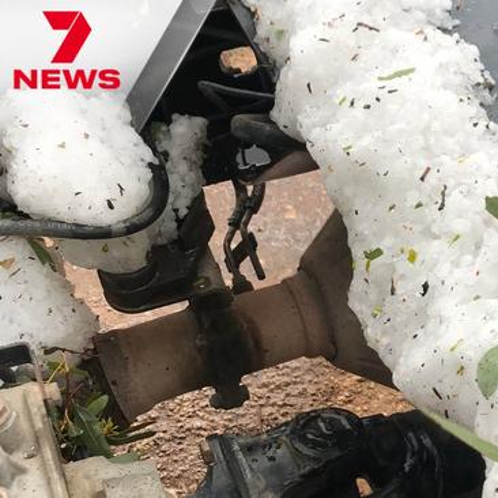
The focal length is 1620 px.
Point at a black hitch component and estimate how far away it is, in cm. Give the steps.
Location: (163, 268)
Edge pixels: (119, 310), (212, 223)
Size in the image = √((212 − 119)² + (310 − 223)²) = 127 px
Actual size ≈ 14.1 cm
Depth = focal length × actual size / size in the image = 1620 × 14.1 / 127 = 179.9 cm
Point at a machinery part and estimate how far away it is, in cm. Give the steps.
Location: (260, 323)
Edge pixels: (105, 377), (344, 301)
Size in the image = √((344 − 105)² + (377 − 301)²) = 251 px
Actual size ≈ 29.7 cm
Depth = focal length × actual size / size in the image = 1620 × 29.7 / 251 = 191.7 cm
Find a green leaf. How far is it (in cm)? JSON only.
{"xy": [486, 446], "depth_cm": 125.3}
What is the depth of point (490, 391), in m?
1.286
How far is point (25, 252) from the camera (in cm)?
155.9
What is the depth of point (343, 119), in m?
1.474
